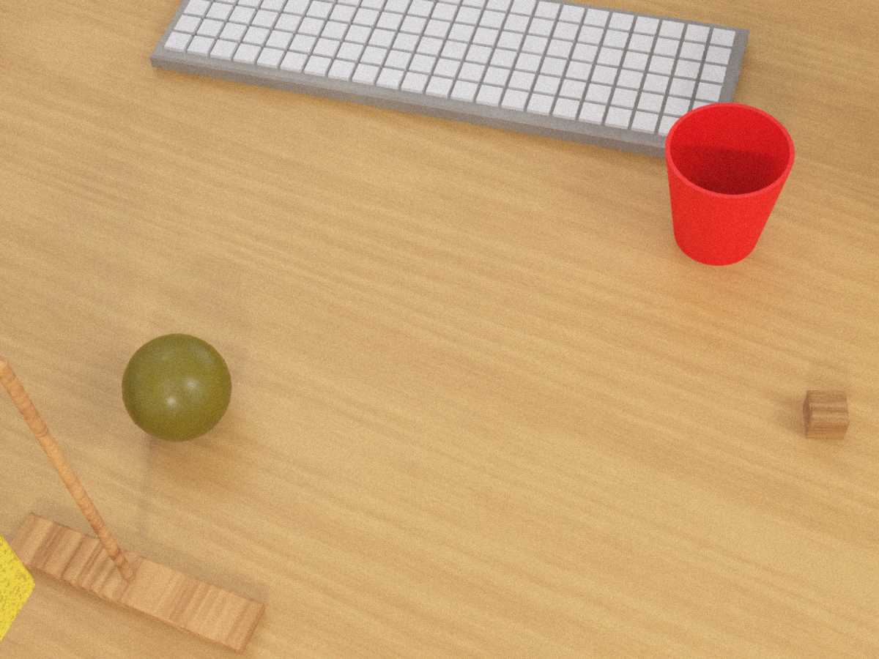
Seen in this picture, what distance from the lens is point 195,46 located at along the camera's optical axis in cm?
102.6

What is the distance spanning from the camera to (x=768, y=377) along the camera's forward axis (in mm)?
848

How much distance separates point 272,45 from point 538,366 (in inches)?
13.50

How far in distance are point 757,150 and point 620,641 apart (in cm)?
33.4

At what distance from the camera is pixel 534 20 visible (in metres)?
1.019

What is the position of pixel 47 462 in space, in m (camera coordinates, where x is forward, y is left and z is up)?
(0.847, 0.246, -0.083)

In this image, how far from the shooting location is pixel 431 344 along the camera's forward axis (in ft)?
2.882

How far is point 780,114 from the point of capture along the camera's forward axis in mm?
972

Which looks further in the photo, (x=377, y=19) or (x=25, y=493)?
(x=377, y=19)

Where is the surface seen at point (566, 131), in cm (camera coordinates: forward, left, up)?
(96.0, -9.0, 14.1)

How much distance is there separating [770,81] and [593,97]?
134 mm

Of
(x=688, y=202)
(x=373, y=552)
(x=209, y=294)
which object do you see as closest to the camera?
(x=373, y=552)

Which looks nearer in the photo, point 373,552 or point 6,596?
point 6,596

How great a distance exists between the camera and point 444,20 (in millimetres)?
1027

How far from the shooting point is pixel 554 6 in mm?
1025

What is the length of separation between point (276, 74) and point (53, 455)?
1.428 feet

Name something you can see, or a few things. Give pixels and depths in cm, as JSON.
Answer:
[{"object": "cup", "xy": [727, 166], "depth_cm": 90.2}, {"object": "ball", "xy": [176, 387], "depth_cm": 79.9}]

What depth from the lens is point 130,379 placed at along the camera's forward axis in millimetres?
809
